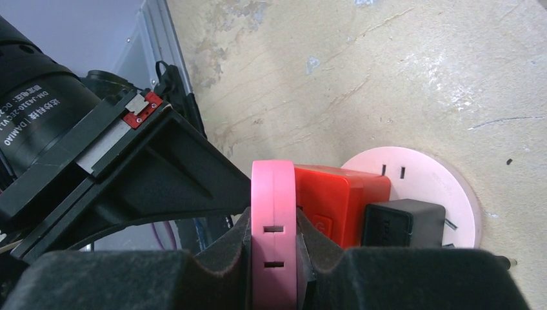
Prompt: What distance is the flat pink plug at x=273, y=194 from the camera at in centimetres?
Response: 10.4 cm

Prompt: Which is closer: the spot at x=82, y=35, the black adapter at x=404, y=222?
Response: the black adapter at x=404, y=222

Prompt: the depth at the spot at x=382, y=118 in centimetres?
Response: 22.3 cm

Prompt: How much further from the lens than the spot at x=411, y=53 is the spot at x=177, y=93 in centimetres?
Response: 21.2 cm

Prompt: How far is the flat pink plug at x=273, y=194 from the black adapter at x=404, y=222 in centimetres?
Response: 8.9 cm

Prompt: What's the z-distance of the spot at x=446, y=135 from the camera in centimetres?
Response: 19.3 cm

